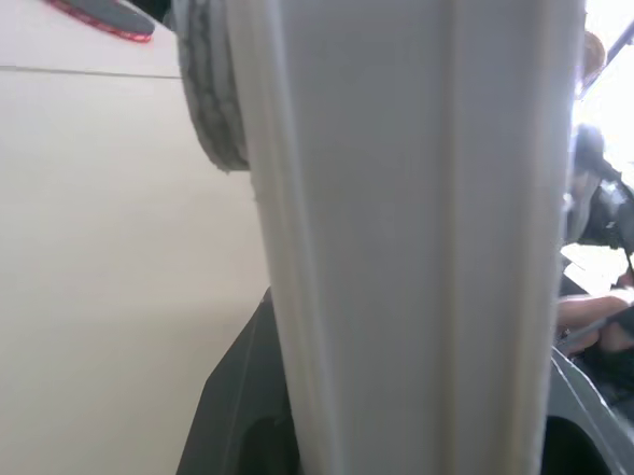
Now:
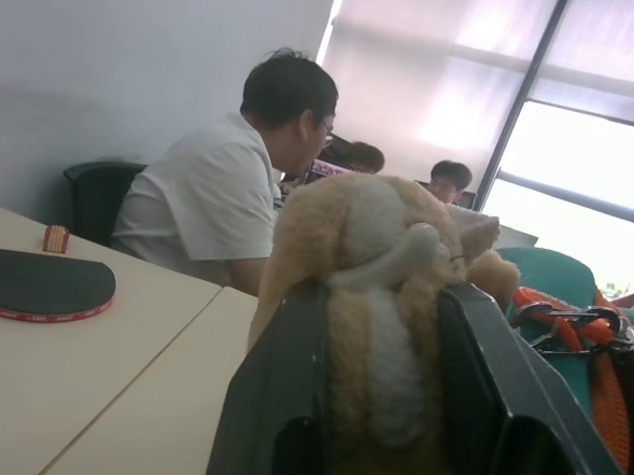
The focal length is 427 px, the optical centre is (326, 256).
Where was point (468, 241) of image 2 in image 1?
moved
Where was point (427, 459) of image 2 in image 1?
moved
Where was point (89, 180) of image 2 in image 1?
out of view
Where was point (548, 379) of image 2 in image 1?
on the gripper
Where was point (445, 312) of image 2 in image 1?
on the gripper
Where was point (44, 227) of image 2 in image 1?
out of view
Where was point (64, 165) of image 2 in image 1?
out of view
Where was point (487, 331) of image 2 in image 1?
on the gripper
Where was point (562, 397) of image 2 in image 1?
on the gripper
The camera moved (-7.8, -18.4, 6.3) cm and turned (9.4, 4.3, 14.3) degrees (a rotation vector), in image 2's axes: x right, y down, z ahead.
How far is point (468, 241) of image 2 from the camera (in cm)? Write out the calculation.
In image 1: it moved, so can't triangulate
Estimated depth: about 10.5 cm
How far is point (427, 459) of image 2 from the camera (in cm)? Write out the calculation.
In image 1: it moved, so can't triangulate
Estimated depth: about 7.3 cm
